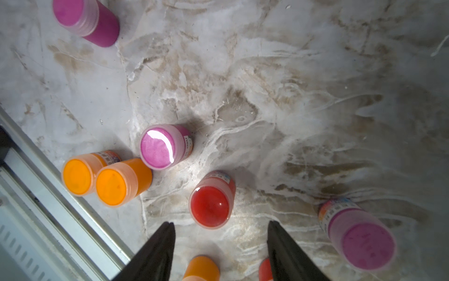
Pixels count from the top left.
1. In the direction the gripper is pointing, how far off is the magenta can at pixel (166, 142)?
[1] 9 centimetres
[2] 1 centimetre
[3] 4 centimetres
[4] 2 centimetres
3
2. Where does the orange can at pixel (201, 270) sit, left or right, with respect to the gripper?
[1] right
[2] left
2
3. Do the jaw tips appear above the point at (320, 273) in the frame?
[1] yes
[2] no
1
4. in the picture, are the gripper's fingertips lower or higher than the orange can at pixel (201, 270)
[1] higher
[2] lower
1
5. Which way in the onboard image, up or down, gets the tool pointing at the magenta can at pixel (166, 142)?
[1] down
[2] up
2
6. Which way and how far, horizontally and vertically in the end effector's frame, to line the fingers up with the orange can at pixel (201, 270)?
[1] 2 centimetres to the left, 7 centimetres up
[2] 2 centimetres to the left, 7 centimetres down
2
